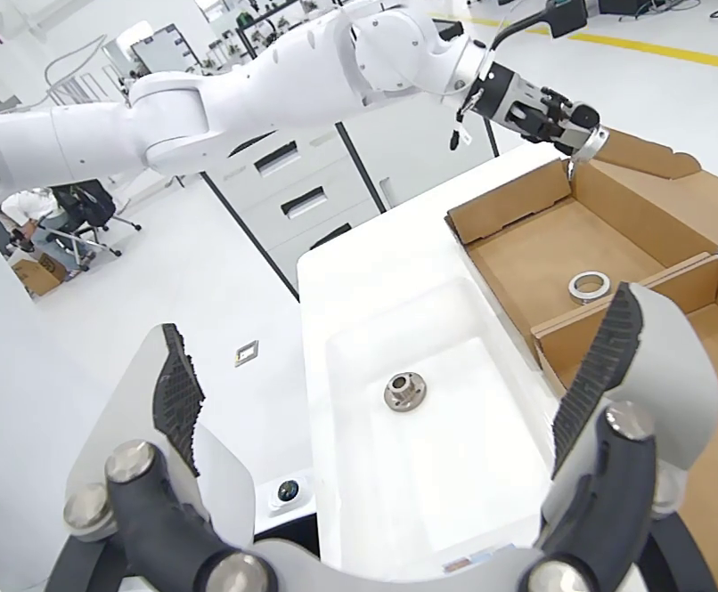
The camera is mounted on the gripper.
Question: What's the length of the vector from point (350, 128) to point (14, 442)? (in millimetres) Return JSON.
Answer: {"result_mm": 930}

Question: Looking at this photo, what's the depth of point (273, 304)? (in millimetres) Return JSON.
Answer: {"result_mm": 2230}

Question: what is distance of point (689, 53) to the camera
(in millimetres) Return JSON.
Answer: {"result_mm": 2156}

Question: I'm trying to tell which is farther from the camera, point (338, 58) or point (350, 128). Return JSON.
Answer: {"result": "point (350, 128)"}

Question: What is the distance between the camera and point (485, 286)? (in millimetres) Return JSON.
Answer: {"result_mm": 556}

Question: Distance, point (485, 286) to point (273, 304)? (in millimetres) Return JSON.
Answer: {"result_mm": 1783}

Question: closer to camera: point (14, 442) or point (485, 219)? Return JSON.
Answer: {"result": "point (14, 442)"}

